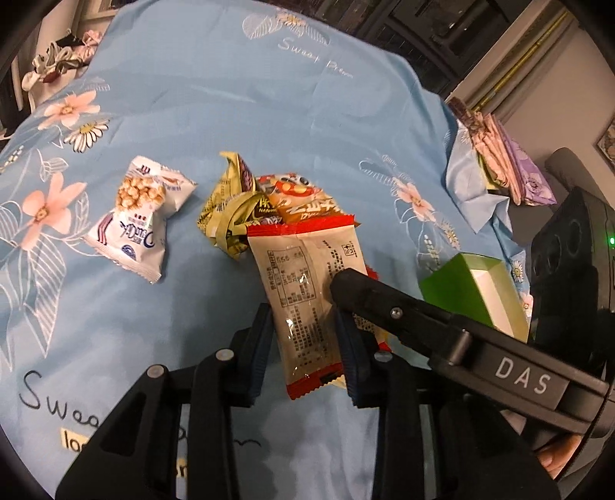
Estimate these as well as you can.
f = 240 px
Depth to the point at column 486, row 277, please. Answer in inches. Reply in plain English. The camera is 13.2 inches from the point at column 486, row 277.
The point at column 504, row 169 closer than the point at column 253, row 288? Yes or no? No.
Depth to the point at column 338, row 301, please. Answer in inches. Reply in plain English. 4.4 inches, roughly.
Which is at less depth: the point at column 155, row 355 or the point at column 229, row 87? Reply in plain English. The nearer one is the point at column 155, row 355.
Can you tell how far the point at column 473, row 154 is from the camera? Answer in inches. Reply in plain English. About 22.2 inches.
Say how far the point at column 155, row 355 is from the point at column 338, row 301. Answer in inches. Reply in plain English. The distance is about 4.6 inches.
